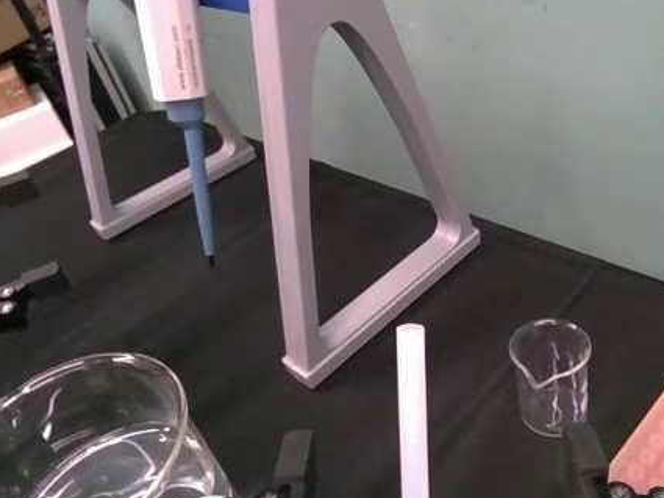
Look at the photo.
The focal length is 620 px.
### Who's closer to the camera, the point at 338,372 or the point at 213,195? Answer in a sentence.
It looks like the point at 338,372 is nearer.

### How far is the point at 639,397 from me, looking through this camera? In centimetres, please. Answer in a sentence.
The depth is 31.1 centimeters.

### Less than 70 centimeters between the lens and the point at 219,60?
No.

### does the point at 514,49 exceed 30 centimeters in distance from the camera
Yes.

### Depth comparison between the point at 403,316 and the point at 452,486: which is farther? Answer in a sentence.
It's the point at 403,316.

### In three-dimensional space, how far apart are the point at 452,486 and the point at 219,60? In centimetres, please. Tell me briefly.
About 105.6 centimeters apart.

